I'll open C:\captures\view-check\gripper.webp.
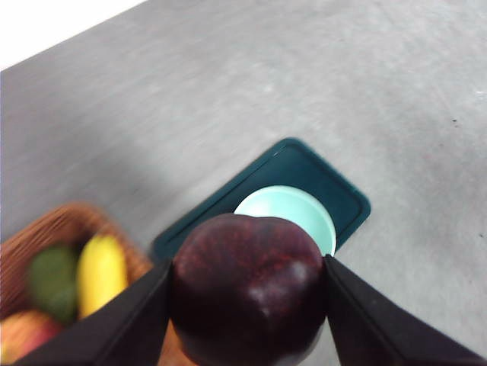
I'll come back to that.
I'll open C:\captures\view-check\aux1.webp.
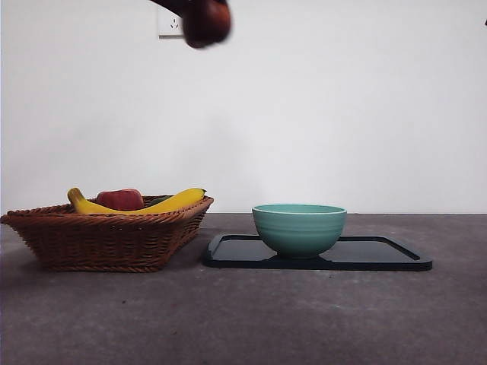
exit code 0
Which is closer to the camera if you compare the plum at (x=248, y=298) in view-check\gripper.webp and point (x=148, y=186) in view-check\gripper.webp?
The plum at (x=248, y=298) in view-check\gripper.webp
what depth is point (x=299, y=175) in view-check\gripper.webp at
About 49.4 cm
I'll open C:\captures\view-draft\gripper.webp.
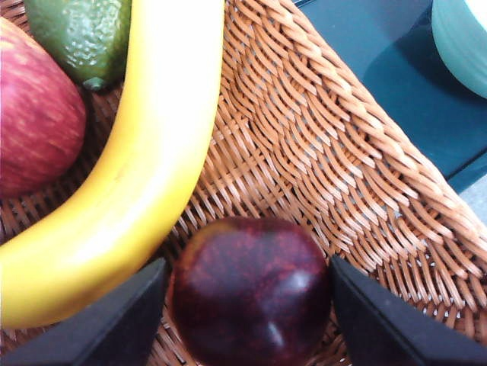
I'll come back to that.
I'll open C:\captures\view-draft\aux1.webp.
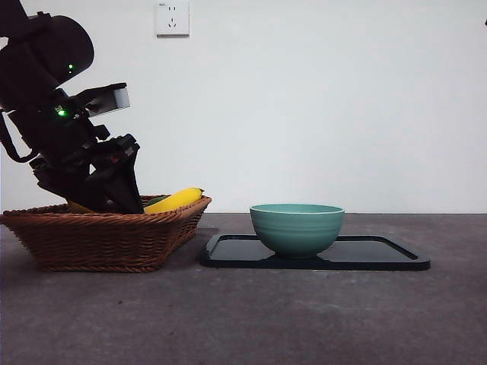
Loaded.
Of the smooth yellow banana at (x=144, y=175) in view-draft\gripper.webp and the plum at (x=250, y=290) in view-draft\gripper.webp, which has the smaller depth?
The plum
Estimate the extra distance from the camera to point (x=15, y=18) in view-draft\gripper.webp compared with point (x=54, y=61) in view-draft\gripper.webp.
About 3.6 cm
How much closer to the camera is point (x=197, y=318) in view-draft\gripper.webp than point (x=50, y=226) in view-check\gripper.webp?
25.6 cm
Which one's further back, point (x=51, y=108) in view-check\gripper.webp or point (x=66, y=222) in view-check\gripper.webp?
Point (x=51, y=108) in view-check\gripper.webp
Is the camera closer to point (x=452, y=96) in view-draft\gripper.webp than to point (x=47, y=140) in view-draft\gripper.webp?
No
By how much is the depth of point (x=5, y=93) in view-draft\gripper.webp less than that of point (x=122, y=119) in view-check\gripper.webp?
38.4 cm
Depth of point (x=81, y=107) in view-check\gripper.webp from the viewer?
About 50.7 cm
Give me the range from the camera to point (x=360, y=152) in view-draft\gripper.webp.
About 14.8 cm
